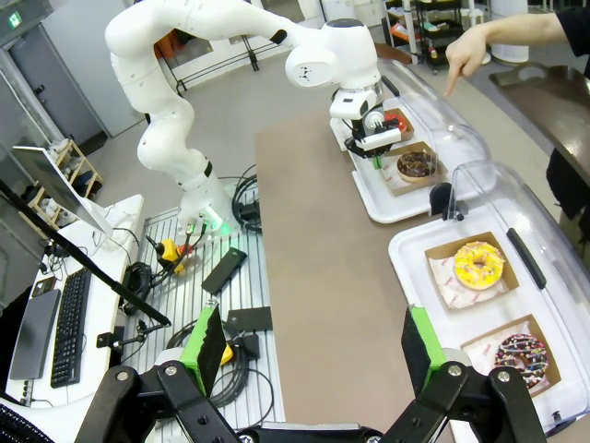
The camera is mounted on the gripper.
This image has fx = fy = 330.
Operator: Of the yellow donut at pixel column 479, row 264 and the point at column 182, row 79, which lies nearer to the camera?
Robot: The yellow donut at pixel column 479, row 264 is nearer.
